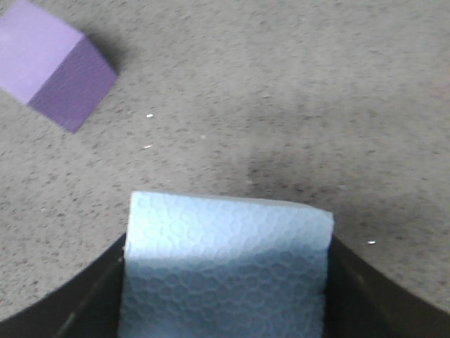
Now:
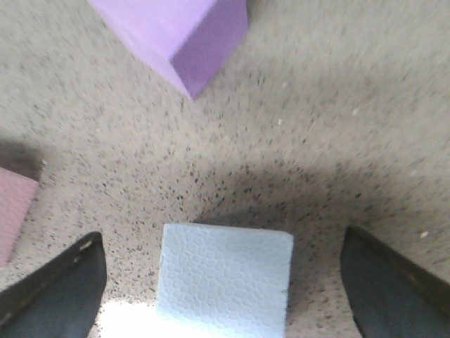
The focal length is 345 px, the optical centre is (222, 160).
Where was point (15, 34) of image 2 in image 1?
out of view
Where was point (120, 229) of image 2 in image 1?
[8, 246]
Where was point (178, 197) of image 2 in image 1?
[59, 215]
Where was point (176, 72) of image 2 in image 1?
[43, 113]
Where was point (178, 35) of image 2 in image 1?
[38, 85]
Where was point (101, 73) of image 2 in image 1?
out of view
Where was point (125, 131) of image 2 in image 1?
[14, 162]
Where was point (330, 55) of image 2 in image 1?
[182, 94]
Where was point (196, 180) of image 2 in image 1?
[75, 200]
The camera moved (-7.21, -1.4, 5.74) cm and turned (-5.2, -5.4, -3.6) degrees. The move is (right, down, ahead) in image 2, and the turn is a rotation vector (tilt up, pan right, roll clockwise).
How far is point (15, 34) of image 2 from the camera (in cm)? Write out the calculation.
Same point in image 1: out of view, so can't triangulate
Estimated depth ≈ 25.5 cm
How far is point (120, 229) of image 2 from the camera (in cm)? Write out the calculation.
Same point in image 1: (8, 246)
Lens distortion: small
Corrected for the turn = (8, 246) rotated by (5.2, 5.4, 3.6) degrees = (50, 198)
Parallax in x = 50 − 120 = -70 px
Pixels from centre = 50 − 222 = -172 px
Depth = (focal length × move right − pixels from centre × move ahead) ÷ parallax = (345 × (-7.21) − (-172) × 5.74) ÷ (-70) = (-2487.45 − (-987.28)) ÷ (-70) = -1500.17 ÷ (-70) = 21.4 cm
